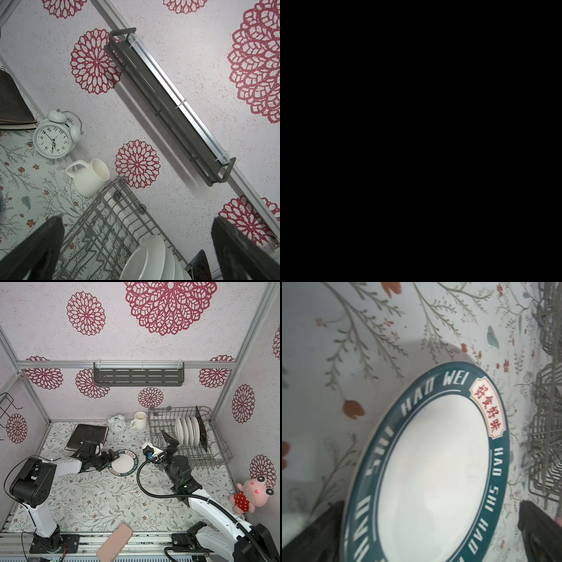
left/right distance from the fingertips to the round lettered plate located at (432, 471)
left: 0.4 cm
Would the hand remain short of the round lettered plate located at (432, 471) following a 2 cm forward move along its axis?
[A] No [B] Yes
[B]
